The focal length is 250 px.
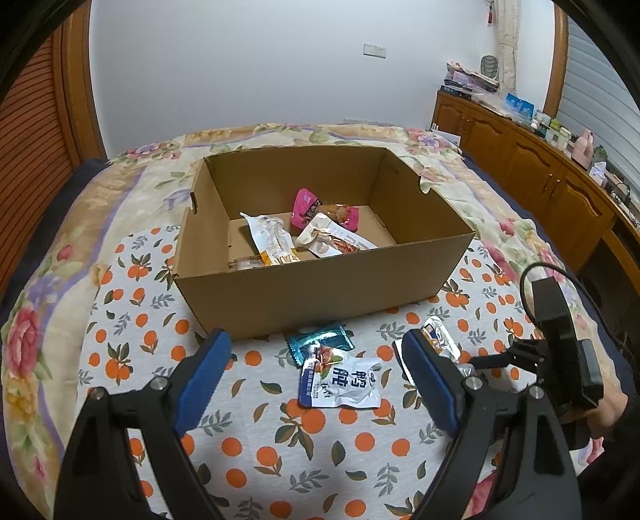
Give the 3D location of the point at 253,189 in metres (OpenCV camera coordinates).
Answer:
(-0.106, -0.126, 0.380)

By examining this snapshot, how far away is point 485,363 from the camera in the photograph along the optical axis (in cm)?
23.0

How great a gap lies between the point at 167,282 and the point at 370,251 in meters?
0.287

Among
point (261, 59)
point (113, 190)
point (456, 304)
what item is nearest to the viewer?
point (456, 304)

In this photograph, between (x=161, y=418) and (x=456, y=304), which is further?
(x=456, y=304)

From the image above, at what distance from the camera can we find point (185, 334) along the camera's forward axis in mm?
262

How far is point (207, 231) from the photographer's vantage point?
278 millimetres

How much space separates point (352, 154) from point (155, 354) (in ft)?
1.365

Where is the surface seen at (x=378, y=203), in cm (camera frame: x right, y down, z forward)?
(11.3, -11.5, 43.7)

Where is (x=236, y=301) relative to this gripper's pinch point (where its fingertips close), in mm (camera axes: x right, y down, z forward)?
(-71, -3, 76)

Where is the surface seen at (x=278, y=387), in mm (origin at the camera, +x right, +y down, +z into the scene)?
(-41, 128, 235)

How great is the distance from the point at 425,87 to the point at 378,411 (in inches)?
82.65

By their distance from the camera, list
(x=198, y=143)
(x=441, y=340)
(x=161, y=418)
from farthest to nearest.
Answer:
(x=198, y=143) → (x=441, y=340) → (x=161, y=418)

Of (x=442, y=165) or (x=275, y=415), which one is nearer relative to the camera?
(x=275, y=415)

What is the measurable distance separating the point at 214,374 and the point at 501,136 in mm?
1726

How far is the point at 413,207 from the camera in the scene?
345 mm

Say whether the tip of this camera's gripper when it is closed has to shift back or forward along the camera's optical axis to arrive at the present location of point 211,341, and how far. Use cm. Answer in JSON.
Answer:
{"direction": "back", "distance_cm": 3.1}

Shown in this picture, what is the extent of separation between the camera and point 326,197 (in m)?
0.431

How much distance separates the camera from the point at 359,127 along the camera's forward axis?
0.857 meters

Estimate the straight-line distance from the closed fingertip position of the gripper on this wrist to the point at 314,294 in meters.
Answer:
0.099

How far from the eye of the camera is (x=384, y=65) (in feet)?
4.149

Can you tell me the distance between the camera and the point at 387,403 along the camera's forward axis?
0.750 feet

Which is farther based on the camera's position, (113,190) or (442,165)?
(442,165)

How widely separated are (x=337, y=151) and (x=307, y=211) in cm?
11.2

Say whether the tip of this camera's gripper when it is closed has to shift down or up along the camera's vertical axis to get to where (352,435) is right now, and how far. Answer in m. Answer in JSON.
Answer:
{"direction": "down", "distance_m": 0.136}

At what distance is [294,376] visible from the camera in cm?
24.5

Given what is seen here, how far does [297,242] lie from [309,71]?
1.534 meters
